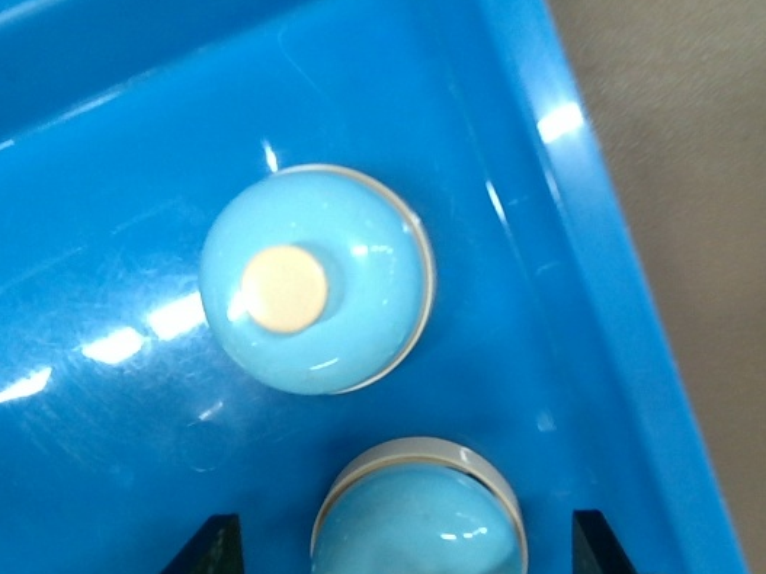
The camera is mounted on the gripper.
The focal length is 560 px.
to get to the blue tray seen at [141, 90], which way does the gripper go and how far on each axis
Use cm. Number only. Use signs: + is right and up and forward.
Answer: (-7.7, +12.5, +1.4)
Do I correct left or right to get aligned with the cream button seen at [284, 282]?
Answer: left
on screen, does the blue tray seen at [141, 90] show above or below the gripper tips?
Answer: above
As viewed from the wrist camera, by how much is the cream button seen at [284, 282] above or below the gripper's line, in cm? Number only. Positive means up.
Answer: +7.2
